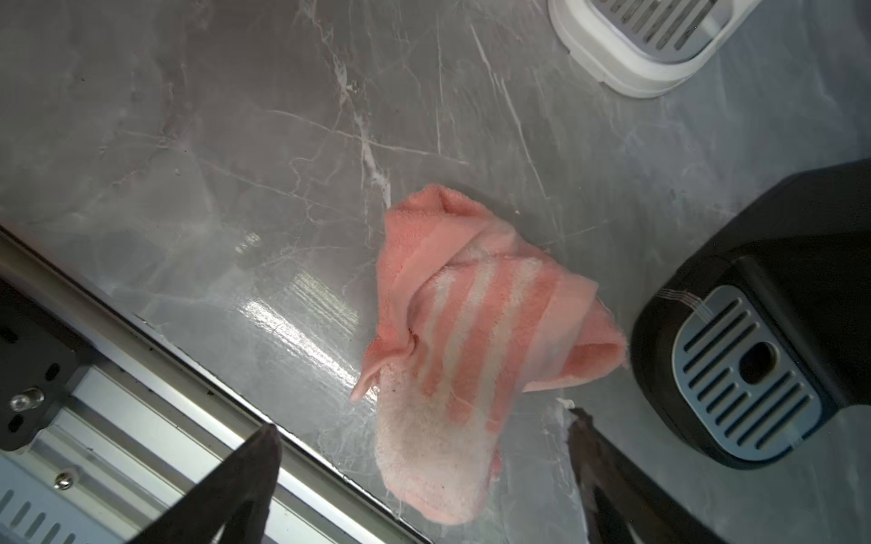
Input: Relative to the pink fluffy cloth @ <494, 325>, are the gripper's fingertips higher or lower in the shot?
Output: lower
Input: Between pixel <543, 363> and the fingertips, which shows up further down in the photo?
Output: the fingertips
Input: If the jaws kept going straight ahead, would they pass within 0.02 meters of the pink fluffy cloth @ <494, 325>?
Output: nope
